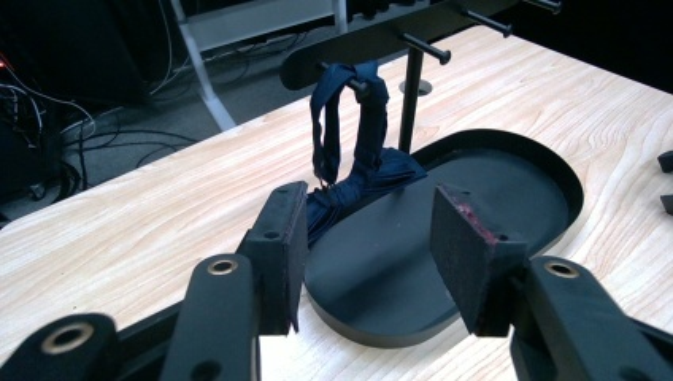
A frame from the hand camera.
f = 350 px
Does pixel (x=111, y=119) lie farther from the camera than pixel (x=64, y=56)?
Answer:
Yes.
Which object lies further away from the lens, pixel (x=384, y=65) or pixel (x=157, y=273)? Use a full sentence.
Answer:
Comparing how far pixel (x=384, y=65) and pixel (x=157, y=273) are from the camera, the farther is pixel (x=384, y=65).
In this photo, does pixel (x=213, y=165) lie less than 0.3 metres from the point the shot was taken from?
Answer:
No.
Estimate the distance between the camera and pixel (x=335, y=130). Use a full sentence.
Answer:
As far as I can tell, pixel (x=335, y=130) is 0.206 metres from the camera.
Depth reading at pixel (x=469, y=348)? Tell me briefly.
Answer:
Pixel (x=469, y=348) is at a depth of 0.269 metres.
